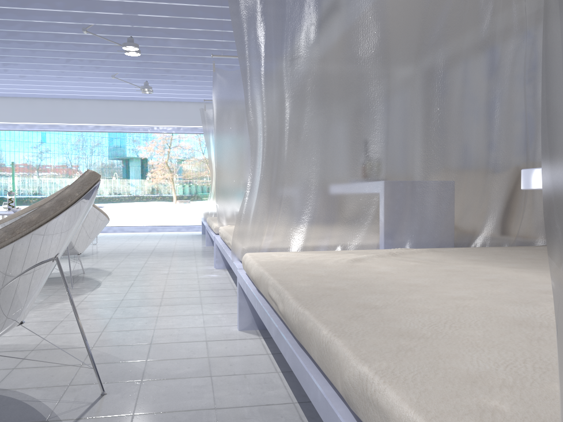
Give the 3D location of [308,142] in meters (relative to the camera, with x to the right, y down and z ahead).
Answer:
(0.14, -0.35, 2.63)

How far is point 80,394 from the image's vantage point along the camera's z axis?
1.72 metres

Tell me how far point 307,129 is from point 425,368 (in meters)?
1.96

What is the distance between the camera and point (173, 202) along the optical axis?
11.3 meters

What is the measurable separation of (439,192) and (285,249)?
0.90 meters

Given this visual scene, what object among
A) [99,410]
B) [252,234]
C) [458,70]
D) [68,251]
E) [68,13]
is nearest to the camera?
[99,410]

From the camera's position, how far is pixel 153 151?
11212mm

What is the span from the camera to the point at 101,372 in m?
1.93

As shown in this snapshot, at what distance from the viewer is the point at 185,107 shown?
9.58 metres

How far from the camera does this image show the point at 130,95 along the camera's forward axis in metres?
9.03

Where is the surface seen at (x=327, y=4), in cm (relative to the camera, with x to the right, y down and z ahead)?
(23, -104, 259)

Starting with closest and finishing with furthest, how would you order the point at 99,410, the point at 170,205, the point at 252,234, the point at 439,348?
1. the point at 439,348
2. the point at 99,410
3. the point at 252,234
4. the point at 170,205

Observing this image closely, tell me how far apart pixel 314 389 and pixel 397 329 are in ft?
0.67

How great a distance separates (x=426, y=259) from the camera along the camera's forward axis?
2100mm

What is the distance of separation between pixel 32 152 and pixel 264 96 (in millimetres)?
9744

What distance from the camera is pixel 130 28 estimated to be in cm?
565

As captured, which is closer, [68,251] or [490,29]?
[490,29]

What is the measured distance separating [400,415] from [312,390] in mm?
410

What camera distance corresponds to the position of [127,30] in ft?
18.5

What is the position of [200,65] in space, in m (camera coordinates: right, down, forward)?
(-1.14, -2.05, 7.17)

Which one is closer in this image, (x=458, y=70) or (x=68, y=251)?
(x=458, y=70)

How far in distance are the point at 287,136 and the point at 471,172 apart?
1.03 meters
